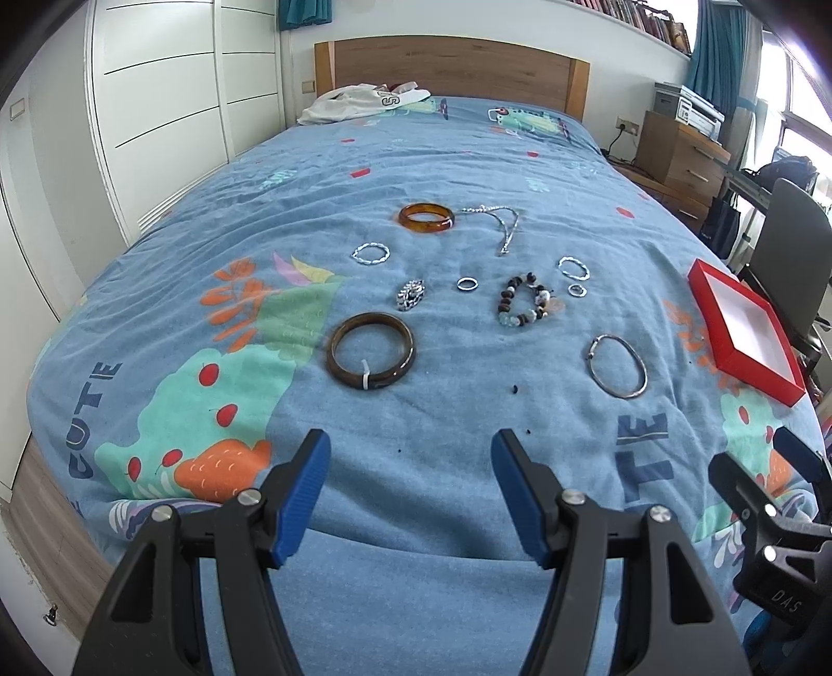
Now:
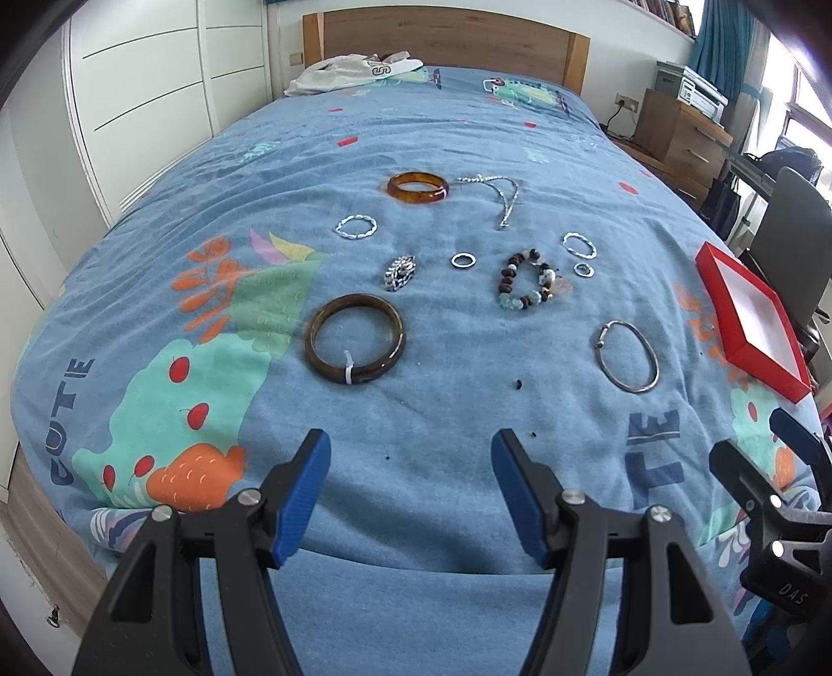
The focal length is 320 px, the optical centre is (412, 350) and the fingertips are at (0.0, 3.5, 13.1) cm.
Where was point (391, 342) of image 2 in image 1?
[403, 354]
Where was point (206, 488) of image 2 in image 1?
[234, 475]
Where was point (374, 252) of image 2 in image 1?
[388, 277]
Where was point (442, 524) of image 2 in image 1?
[447, 507]
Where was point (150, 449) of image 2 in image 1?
[177, 443]
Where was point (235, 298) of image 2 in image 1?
[262, 314]
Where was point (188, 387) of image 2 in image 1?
[217, 390]
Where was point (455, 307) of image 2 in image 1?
[459, 324]
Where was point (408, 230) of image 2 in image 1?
[418, 256]
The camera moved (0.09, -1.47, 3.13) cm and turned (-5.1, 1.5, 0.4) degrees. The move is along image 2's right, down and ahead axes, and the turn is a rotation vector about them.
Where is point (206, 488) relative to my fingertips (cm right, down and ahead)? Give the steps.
In image 1: (234, 475)
Lens distortion: too large to triangulate
Estimated depth ≈ 14.9 cm
Right of the camera ≈ -12.3 cm
Down from the camera ≈ 8.3 cm
Offset = (right, down, depth) − fingertips = (-12.3, 8.3, 14.9) − (0.0, 3.5, 13.1) = (-12.3, 4.8, 1.8) cm
Between the fingers? no
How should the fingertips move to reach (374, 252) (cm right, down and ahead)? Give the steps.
In image 1: (388, 277)
Lens distortion: small
Without the rotation = (388, 277) rotated by (5.1, -1.5, -0.4) degrees = (378, 246)
Parallax in y = 246 − 252 = -6 px, too small to triangulate
Estimated depth ≈ 28.6 cm
Right of the camera ≈ -3.5 cm
Down from the camera ≈ -9.0 cm
Offset = (right, down, depth) − fingertips = (-3.5, -9.0, 28.6) − (0.0, 3.5, 13.1) = (-3.5, -12.5, 15.5) cm
Between the fingers? no
